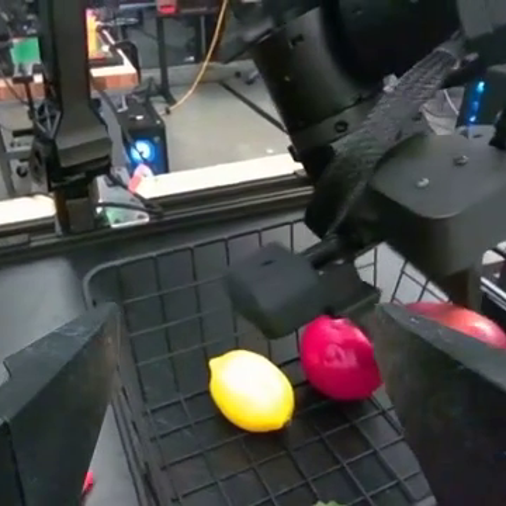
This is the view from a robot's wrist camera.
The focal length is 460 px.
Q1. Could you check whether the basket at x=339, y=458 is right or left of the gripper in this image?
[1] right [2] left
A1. 1

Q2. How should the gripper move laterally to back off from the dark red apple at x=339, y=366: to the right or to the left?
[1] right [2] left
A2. 2

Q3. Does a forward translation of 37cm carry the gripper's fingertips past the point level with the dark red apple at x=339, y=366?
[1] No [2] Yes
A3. 2

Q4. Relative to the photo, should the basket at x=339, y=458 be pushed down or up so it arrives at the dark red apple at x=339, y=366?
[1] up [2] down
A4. 1

